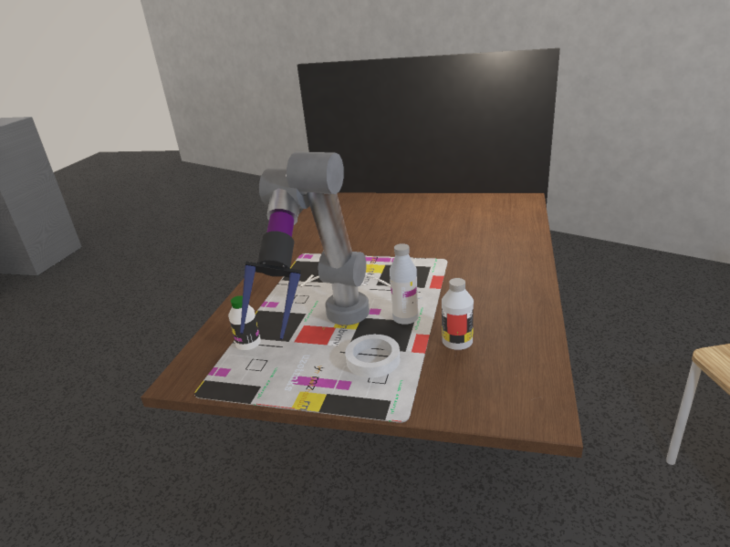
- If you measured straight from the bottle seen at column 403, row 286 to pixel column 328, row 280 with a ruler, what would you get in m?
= 0.16
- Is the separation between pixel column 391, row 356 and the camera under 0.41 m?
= nope
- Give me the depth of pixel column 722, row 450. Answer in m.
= 1.82
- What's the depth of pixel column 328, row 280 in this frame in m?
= 1.11
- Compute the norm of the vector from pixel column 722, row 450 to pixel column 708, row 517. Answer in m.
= 0.31
